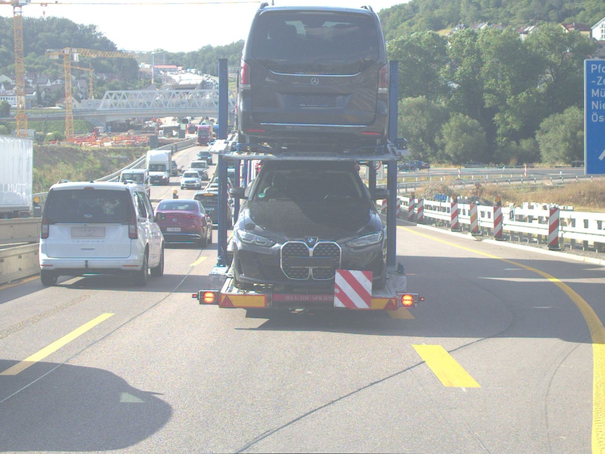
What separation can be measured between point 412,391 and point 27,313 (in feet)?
25.9

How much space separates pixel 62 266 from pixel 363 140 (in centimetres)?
744

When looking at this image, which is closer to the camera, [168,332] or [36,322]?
[168,332]

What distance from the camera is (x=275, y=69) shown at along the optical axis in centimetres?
1522

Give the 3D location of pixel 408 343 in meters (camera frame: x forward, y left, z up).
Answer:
(14.10, -1.16, -1.26)

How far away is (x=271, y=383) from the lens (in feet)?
34.4

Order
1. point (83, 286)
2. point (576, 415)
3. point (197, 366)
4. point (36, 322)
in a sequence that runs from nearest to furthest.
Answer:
point (576, 415), point (197, 366), point (36, 322), point (83, 286)

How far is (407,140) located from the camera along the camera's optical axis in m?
18.1

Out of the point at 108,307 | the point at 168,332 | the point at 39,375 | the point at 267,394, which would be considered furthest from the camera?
the point at 108,307

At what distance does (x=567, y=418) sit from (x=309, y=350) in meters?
3.99

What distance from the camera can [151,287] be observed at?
21831 millimetres

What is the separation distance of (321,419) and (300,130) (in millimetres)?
6836

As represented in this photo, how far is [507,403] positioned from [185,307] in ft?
28.2

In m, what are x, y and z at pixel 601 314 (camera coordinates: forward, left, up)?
(17.41, -4.02, -1.16)

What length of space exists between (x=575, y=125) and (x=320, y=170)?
1918 cm

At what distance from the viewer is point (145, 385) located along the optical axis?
34.4 ft

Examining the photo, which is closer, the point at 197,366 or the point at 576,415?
the point at 576,415

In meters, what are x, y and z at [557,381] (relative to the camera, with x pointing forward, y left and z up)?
(10.96, -2.15, -1.30)

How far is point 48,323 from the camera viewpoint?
15.4 metres

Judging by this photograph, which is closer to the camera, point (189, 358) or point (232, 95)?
point (189, 358)

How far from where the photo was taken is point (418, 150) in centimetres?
1582

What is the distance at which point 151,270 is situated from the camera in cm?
2206

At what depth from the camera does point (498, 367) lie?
11854 millimetres
